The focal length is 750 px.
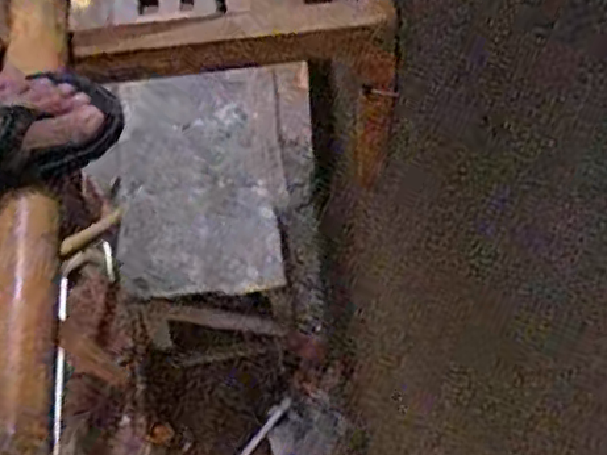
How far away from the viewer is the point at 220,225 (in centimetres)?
165.6

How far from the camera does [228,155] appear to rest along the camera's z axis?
1706mm

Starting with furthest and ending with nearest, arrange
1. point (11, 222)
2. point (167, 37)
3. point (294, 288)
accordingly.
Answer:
point (294, 288)
point (167, 37)
point (11, 222)

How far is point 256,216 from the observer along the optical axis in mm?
1661

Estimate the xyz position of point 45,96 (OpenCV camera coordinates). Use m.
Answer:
(-0.234, -0.119, 0.693)

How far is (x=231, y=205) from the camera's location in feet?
5.480

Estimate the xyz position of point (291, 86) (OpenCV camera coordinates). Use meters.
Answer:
(-0.041, -0.488, 2.595)

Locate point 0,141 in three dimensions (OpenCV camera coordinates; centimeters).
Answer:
(-26.7, -7.6, 67.7)

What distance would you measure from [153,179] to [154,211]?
7.5cm

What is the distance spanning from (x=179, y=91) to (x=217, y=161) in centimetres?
20.3

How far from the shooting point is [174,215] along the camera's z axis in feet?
5.429

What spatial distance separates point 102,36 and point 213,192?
838 millimetres

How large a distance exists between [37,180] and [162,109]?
3.545ft

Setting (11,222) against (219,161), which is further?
(219,161)

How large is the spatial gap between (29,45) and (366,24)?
0.365 metres

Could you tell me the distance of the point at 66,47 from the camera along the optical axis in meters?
0.807

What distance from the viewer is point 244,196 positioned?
1.673m

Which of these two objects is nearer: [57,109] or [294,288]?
[57,109]

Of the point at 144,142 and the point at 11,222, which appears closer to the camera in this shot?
the point at 11,222

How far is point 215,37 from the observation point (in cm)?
85.9

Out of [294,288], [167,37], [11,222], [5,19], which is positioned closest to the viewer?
[11,222]

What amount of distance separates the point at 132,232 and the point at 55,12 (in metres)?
0.866

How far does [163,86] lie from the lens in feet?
5.809
